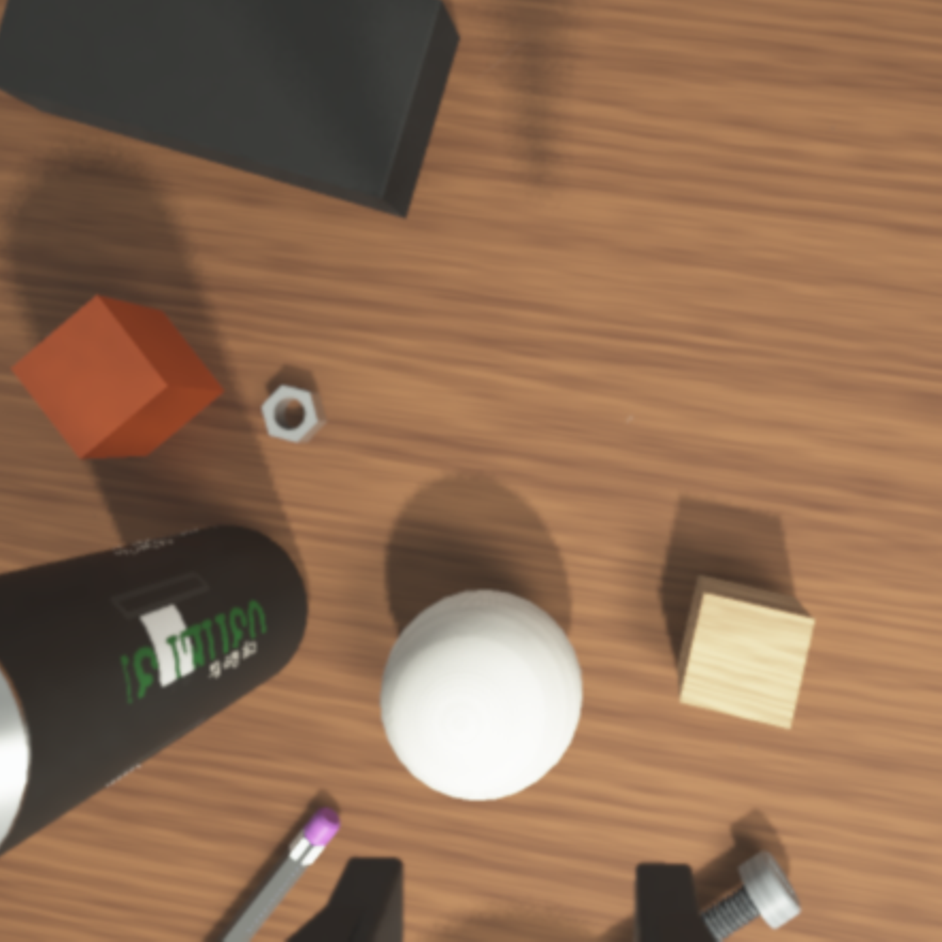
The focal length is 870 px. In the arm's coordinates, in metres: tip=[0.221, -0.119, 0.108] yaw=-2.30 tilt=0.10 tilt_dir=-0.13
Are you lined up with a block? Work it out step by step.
Block: pixel (744, 651)
Spot straight below the gripper: (595, 628)
Error right in the image ≈ 0.043 m
Error up in the image ≈ 0.003 m
Image right, in the arm's axes = (cos(yaw), sin(yaw)) = (cos(-2.30), sin(-2.30)) = (-0.666, -0.746)
Image up, in the arm's axes = (-sin(yaw), cos(yaw)) = (0.746, -0.666)
Move = error right × image right + error up × image up = 0.043 × (-0.666, -0.746) + 0.003 × (0.746, -0.666) = (-0.026, -0.034) m
New position = tip + move = (0.221, -0.119) + (-0.026, -0.034) = (0.195, -0.153) m
Length of the move = √((-0.026)² + (-0.034)²) = 0.043 m
Lined up (within 0.02 m)? 0.043 ≥ 0.02, so no
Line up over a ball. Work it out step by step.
Ball: pixel (480, 695)
Spot straight below the gripper: (595, 628)
Error right in the image ≈ -0.026 m
Error up in the image ≈ -0.004 m
Image right, in the arm's axes = (cos(yaw), sin(yaw)) = (cos(-2.30), sin(-2.30)) = (-0.666, -0.746)
Image up, in the arm's axes = (-sin(yaw), cos(yaw)) = (0.746, -0.666)
Move = error right × image right + error up × image up = -0.026 × (-0.666, -0.746) + (-0.004) × (0.746, -0.666) = (0.014, 0.022) m
New position = tip + move = (0.221, -0.119) + (0.014, 0.022) = (0.235, -0.097) m
Length of the move = √(0.014² + 0.022²) = 0.026 m
Lined up before the move (within 0.02 m)? 0.026 ≥ 0.02, so no
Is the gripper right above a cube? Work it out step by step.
Cube: pixel (116, 380)
Spot straight below the gripper: (595, 628)
Error right in the image ≈ -0.137 m
Error up in the image ≈ 0.076 m
Image right, in the arm's axes = (cos(yaw), sin(yaw)) = (cos(-2.30), sin(-2.30)) = (-0.666, -0.746)
Image up, in the arm's axes = (-sin(yaw), cos(yaw)) = (0.746, -0.666)
Move = error right × image right + error up × image up = -0.137 × (-0.666, -0.746) + 0.076 × (0.746, -0.666) = (0.148, 0.052) m
New position = tip + move = (0.221, -0.119) + (0.148, 0.052) = (0.369, -0.067) m
Length of the move = √(0.148² + 0.052²) = 0.157 m
Lined up (within 0.02 m)? 0.157 ≥ 0.02, so no
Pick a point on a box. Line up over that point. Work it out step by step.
Box: pixel (229, 54)
Spot straight below the gripper: (595, 628)
Error right in the image ≈ -0.109 m
Error up in the image ≈ 0.172 m
Image right, in the arm's axes = (cos(yaw), sin(yaw)) = (cos(-2.30), sin(-2.30)) = (-0.666, -0.746)
Image up, in the arm's axes = (-sin(yaw), cos(yaw)) = (0.746, -0.666)
Move = error right × image right + error up × image up = -0.109 × (-0.666, -0.746) + 0.172 × (0.746, -0.666) = (0.201, -0.033) m
New position = tip + move = (0.221, -0.119) + (0.201, -0.033) = (0.422, -0.152) m
Length of the move = √(0.201² + (-0.033)²) = 0.204 m
Lined up before the move (within 0.02 m)? 0.204 ≥ 0.02, so no
